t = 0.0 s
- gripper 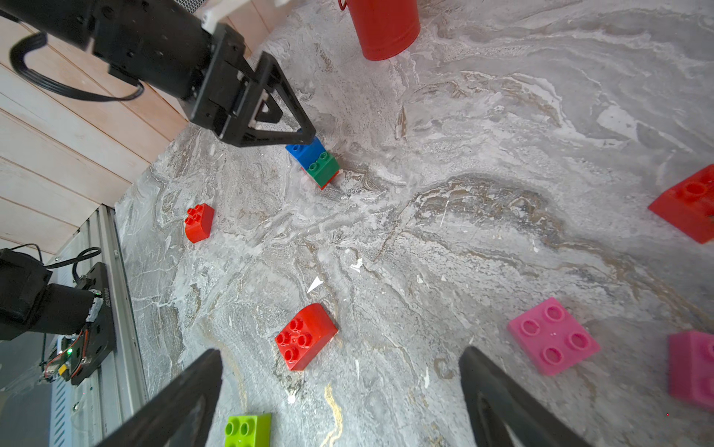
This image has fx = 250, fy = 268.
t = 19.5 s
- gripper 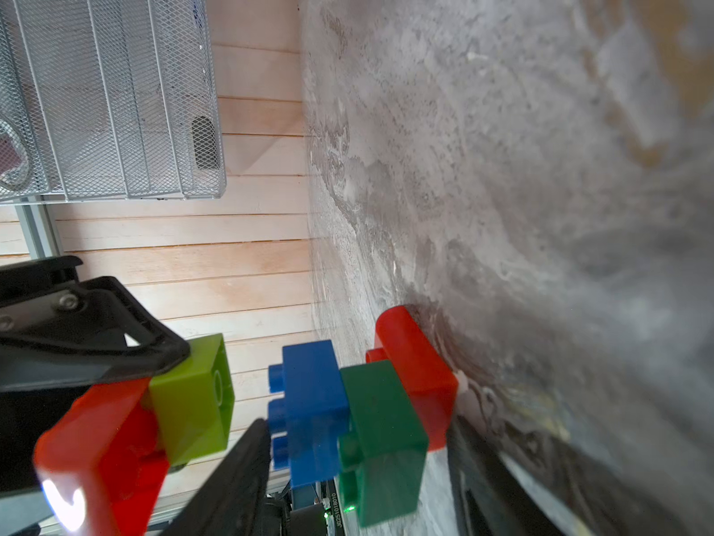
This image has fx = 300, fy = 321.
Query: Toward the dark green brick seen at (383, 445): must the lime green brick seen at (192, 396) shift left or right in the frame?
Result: right
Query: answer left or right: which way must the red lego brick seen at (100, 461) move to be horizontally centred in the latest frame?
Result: right
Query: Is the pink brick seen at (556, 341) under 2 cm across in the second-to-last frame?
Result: no
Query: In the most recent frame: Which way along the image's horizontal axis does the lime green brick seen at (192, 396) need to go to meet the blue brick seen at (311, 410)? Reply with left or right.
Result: right
